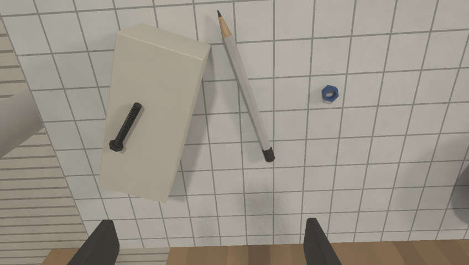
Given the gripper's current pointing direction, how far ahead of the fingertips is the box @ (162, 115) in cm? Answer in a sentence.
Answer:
Along the gripper's pointing direction, the box @ (162, 115) lies ahead of the fingertips by 11.5cm.
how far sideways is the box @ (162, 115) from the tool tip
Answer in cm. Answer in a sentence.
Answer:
The lateral offset of the box @ (162, 115) from the gripper fingertips is 4.4cm left.
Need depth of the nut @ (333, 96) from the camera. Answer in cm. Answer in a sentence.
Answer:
The distance between the lens and the nut @ (333, 96) is 26.1cm.
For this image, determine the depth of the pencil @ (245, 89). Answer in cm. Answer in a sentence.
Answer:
The pencil @ (245, 89) lies at roughly 25.4cm from the camera.
